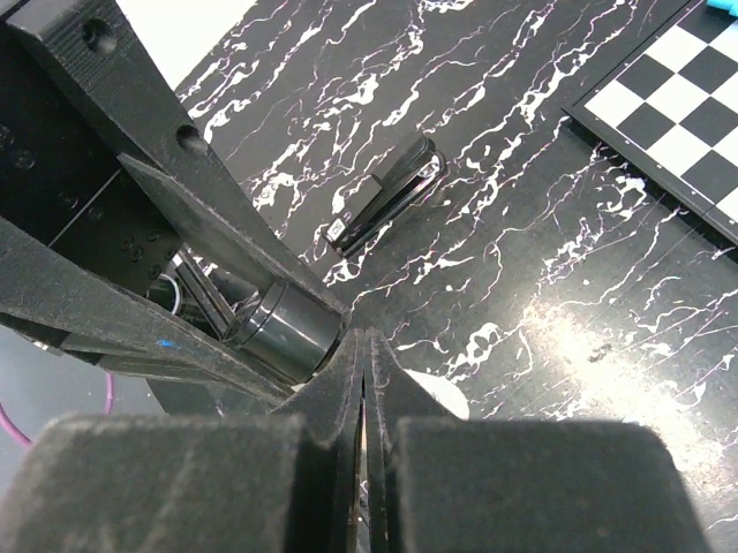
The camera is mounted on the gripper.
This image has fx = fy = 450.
Tell me the distance between the camera and pixel (97, 298). Use metres. Round it. Digits only. -> 0.12
Find the distance between pixel (571, 104) and the camera. Use metres. Round it. Digits only. -> 0.43
Pixel (632, 122) is how far from the camera? Use metres. Round it. Digits only. -> 0.41
Pixel (709, 55): less than 0.8 meters from camera? -> Yes
If I drew a straight line from pixel (203, 254) to pixel (97, 298), how long would it be? Use metres. Round it. Digits only. -> 0.06
Please identify which of pixel (415, 203) and pixel (203, 254) is nearest the camera. -> pixel (203, 254)
Please report the distance between the lens and pixel (256, 20). Use metres. Round it. Digits only. -> 0.61
